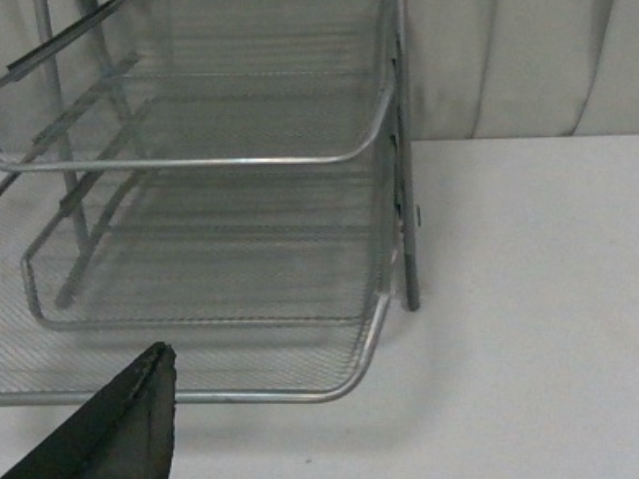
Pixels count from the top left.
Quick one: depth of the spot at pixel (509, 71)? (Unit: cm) 67.8 cm
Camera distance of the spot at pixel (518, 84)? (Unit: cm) 68.6 cm
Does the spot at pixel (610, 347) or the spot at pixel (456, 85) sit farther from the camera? the spot at pixel (456, 85)
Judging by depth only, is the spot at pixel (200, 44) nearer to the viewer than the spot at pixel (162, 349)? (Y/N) N
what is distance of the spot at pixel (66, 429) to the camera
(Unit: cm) 8.2 cm
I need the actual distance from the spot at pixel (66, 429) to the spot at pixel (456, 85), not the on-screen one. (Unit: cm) 66.6 cm
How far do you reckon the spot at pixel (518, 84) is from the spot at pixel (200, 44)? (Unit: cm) 34.3 cm
